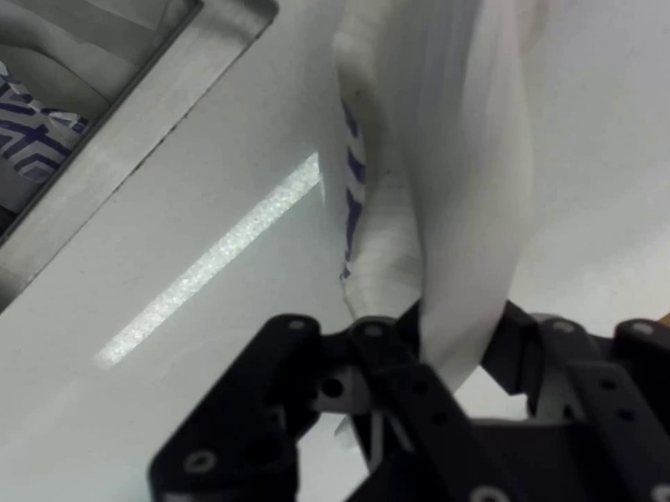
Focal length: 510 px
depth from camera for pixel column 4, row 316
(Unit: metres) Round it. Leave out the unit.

0.22

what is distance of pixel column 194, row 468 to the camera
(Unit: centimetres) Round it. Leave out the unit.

8

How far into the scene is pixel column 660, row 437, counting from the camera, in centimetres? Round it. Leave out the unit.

8

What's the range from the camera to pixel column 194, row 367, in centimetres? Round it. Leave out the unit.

23

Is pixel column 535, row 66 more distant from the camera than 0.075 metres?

yes

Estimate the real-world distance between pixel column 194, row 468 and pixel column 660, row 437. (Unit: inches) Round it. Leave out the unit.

3

